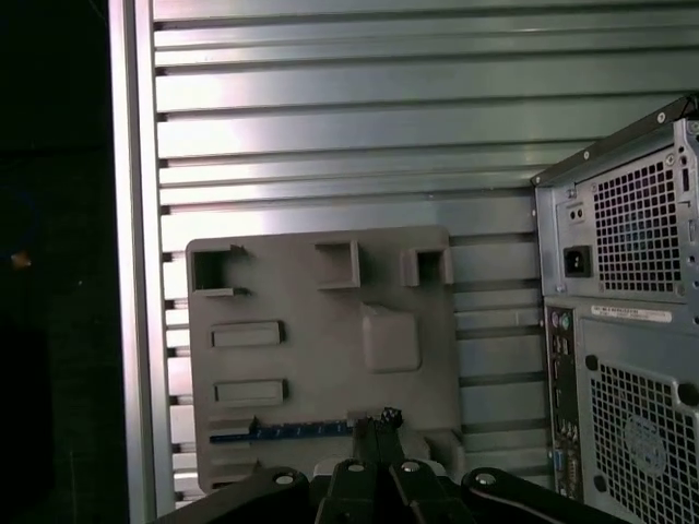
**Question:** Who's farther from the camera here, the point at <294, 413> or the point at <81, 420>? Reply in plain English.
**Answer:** Of the point at <294, 413> and the point at <81, 420>, the more remote from the camera is the point at <81, 420>.

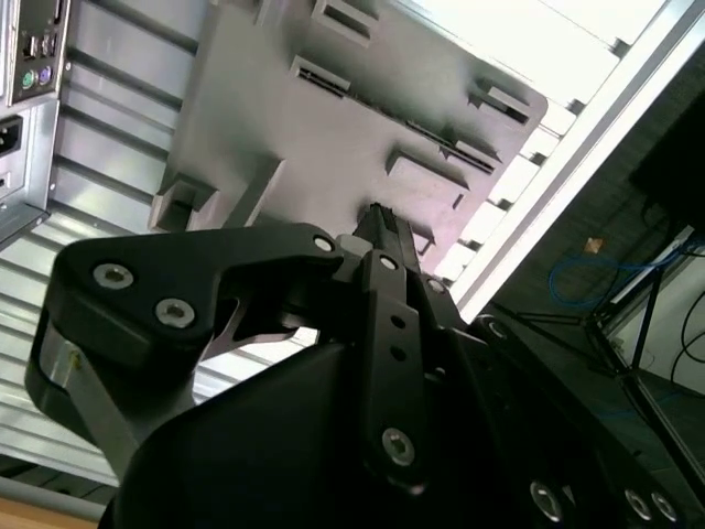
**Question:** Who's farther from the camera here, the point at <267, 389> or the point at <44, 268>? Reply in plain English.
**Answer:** Of the point at <267, 389> and the point at <44, 268>, the more remote from the camera is the point at <44, 268>.

